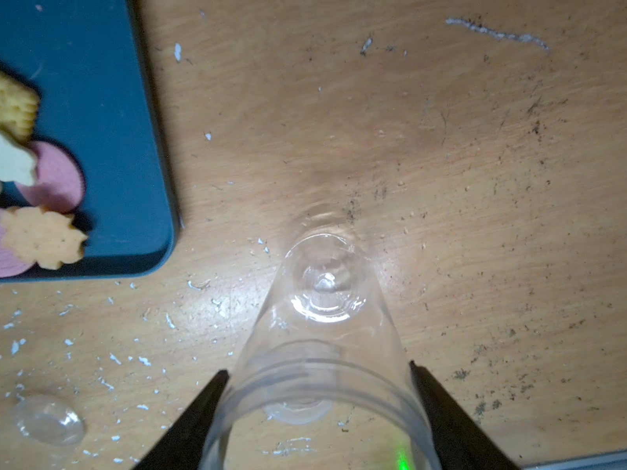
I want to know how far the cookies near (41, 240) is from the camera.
0.172 m.

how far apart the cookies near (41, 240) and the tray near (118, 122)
0.089 m.

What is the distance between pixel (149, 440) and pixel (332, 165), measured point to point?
0.292 m.

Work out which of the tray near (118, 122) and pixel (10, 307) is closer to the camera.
The tray near (118, 122).

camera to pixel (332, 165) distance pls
0.172 m.

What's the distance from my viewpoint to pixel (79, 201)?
0.177 m.

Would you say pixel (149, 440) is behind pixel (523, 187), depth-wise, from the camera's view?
Yes.

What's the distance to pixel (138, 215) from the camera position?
0.182 m.

